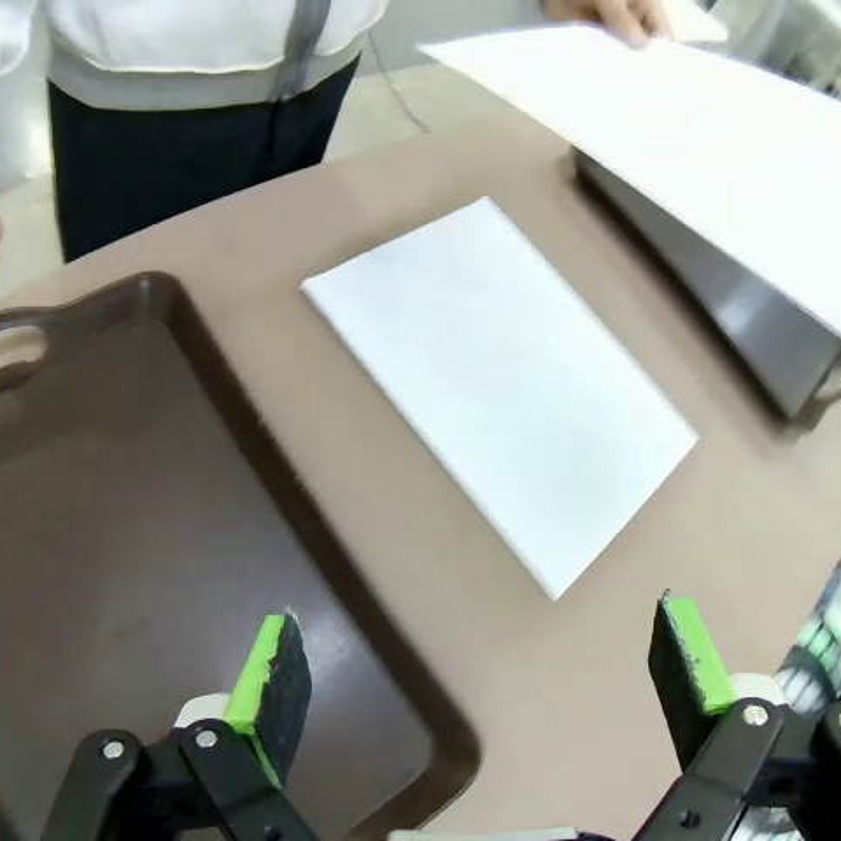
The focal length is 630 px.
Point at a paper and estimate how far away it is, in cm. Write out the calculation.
Pixel: (482, 346)
Endpoints: (398, 240), (627, 522)
Size in pixels = sqrt((627 - 398)**2 + (522 - 240)**2) = 363 px
Physical size ~ 29.3 cm
Distance = focal length * physical size / size in pixels = 630 * 29.3 / 363 = 50.9 cm
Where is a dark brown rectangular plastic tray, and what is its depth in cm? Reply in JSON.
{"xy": [107, 521], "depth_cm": 33.6}
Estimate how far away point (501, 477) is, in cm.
45.3
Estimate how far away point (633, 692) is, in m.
0.422
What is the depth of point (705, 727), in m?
0.095
